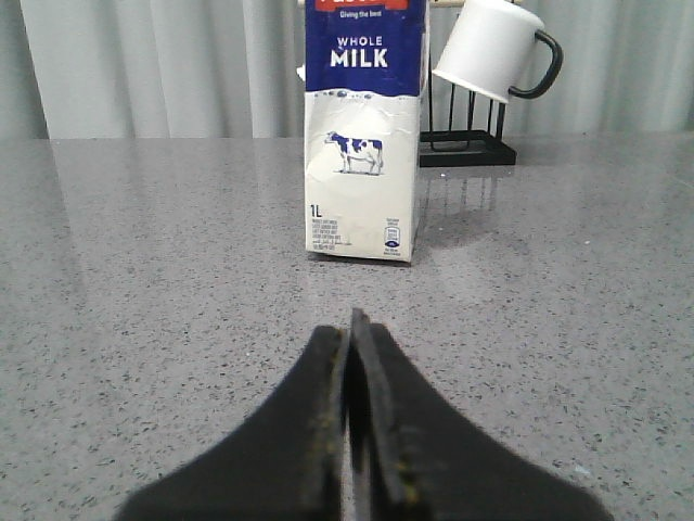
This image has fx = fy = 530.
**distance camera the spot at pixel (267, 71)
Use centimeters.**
Depth: 73.3 centimeters.

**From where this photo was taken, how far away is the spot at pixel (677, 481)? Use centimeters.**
About 19.3 centimeters from the camera.

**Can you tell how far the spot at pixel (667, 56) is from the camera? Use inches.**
Depth: 29.1 inches.

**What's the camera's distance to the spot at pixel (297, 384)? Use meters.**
It's roughly 0.089 meters from the lens.

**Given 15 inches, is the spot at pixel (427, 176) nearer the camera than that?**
No

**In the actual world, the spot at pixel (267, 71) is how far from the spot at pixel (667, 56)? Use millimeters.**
I get 552 millimeters.

